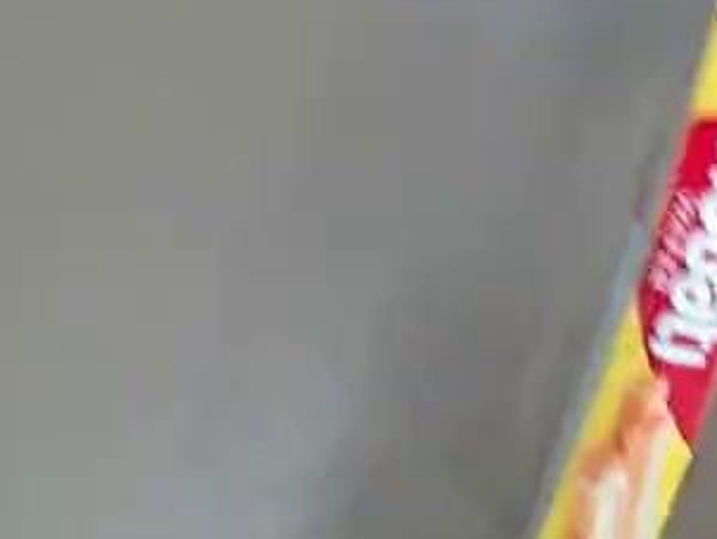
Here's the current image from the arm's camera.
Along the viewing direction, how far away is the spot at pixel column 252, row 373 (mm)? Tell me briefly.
Close to 349 mm.

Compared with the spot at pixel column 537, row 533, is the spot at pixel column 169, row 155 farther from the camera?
Yes.

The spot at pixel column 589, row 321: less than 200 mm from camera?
No.

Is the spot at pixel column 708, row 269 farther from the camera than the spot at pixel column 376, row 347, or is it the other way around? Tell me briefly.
The spot at pixel column 376, row 347 is the more distant one.

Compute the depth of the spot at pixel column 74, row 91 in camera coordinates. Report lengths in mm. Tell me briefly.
Maybe 345 mm.

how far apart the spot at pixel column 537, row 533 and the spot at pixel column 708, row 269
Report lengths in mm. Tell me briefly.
The distance is about 85 mm.

